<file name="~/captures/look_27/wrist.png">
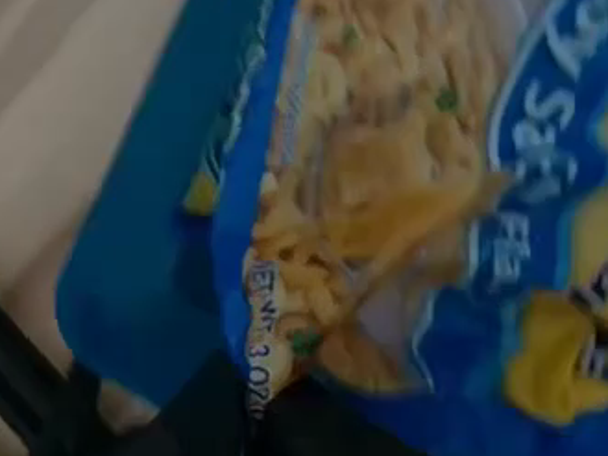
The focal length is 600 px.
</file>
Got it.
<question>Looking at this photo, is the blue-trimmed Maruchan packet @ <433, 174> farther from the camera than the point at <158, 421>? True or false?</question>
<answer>True</answer>
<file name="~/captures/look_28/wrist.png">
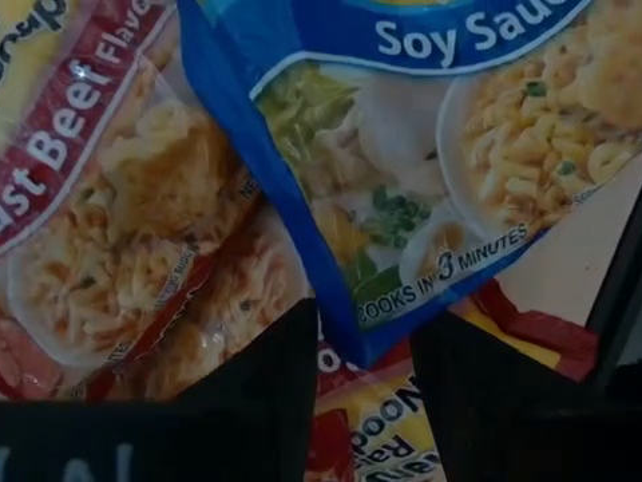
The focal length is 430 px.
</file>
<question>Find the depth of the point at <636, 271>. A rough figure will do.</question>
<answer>About 18cm.</answer>
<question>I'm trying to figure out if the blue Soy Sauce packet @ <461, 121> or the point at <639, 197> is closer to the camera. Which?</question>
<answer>The blue Soy Sauce packet @ <461, 121>, by the look of it.</answer>
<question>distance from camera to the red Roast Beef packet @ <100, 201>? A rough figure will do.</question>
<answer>Roughly 11cm.</answer>
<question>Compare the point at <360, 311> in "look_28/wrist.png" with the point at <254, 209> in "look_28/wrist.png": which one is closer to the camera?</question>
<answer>Should be the point at <360, 311> in "look_28/wrist.png".</answer>
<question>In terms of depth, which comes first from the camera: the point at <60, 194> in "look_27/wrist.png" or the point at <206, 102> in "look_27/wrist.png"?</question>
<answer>The point at <206, 102> in "look_27/wrist.png".</answer>
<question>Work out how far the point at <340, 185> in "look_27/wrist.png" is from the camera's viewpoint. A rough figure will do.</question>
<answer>10cm from the camera.</answer>
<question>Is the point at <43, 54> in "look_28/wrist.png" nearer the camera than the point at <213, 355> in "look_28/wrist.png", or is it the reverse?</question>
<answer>That's the point at <43, 54> in "look_28/wrist.png".</answer>
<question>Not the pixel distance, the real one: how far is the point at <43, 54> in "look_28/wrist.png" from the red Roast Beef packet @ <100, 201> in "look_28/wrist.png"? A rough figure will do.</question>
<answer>4cm or so.</answer>
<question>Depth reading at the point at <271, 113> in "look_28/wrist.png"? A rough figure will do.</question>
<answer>Close to 9cm.</answer>
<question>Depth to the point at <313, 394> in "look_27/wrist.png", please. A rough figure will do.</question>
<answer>I'd say 8cm.</answer>
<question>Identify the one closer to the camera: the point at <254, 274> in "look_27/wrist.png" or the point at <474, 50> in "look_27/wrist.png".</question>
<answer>The point at <254, 274> in "look_27/wrist.png" sits closer.</answer>
